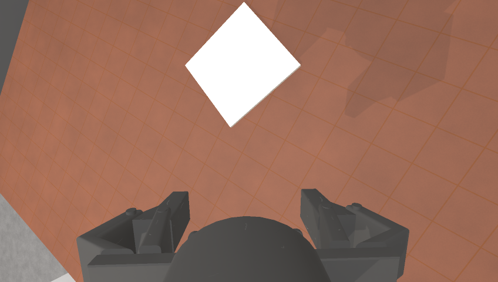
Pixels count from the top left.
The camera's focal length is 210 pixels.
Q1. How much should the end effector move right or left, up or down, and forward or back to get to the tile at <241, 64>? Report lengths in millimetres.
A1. Left: 3mm / up: 103mm / forward: 115mm.

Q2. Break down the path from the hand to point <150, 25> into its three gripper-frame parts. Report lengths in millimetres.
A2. Left: 122mm / up: 162mm / forward: 177mm.

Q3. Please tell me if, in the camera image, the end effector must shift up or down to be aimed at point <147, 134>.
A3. Up.

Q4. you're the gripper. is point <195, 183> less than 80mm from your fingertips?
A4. No.

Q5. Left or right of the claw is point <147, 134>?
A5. Left.

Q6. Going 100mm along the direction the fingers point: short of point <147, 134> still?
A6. Yes.

